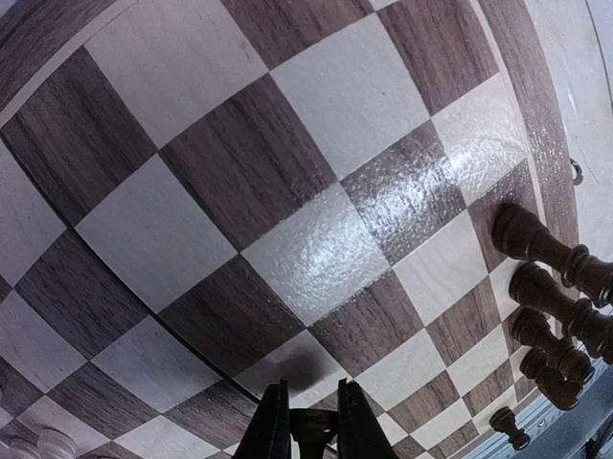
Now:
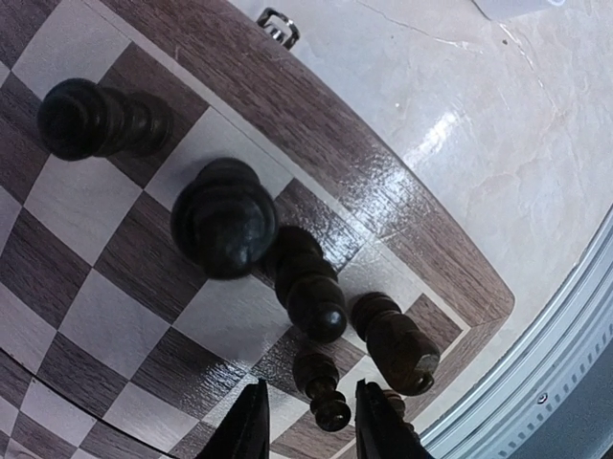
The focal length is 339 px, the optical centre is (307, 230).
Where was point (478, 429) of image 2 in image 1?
[499, 440]
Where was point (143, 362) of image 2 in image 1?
[407, 397]
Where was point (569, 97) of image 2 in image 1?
out of view
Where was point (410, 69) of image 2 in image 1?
[581, 200]
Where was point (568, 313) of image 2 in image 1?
hidden
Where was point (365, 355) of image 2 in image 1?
[513, 384]
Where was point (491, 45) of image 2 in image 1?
out of view
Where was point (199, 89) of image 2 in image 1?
[540, 213]
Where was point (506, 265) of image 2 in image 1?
hidden
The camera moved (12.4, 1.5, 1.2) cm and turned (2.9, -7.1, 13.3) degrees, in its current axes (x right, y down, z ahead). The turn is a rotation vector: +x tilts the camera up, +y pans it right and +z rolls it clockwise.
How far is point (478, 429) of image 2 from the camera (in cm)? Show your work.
Match in image 1: (499, 440)
Lens distortion: too large to triangulate
Depth ≈ 18.7 cm
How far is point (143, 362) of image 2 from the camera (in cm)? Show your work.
Match in image 1: (407, 397)
Lens distortion: too large to triangulate
Depth ≈ 9.9 cm
